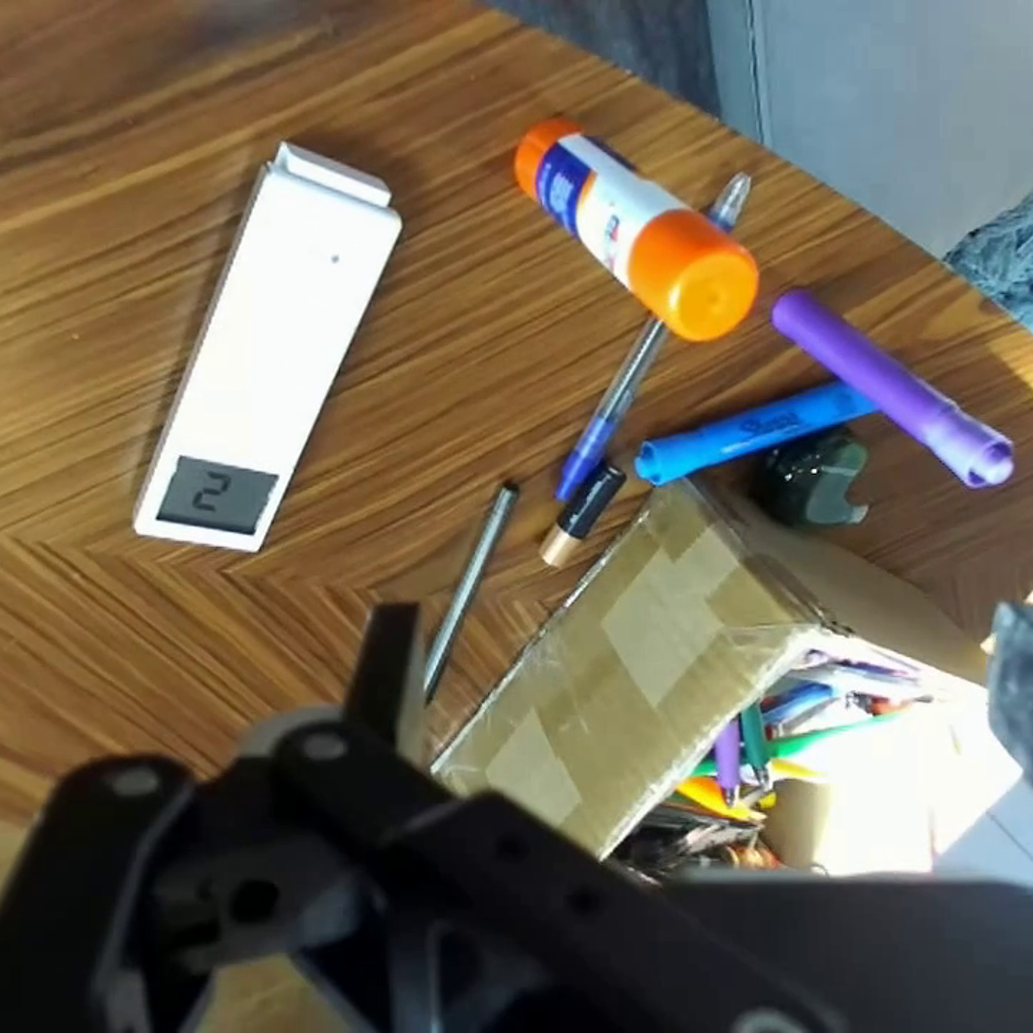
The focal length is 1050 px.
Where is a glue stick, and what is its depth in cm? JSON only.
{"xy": [672, 256], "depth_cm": 27.2}
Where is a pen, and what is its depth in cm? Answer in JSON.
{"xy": [583, 446], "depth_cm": 41.9}
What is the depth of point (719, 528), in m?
0.42
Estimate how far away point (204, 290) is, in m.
0.33
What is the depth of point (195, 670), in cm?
41.6
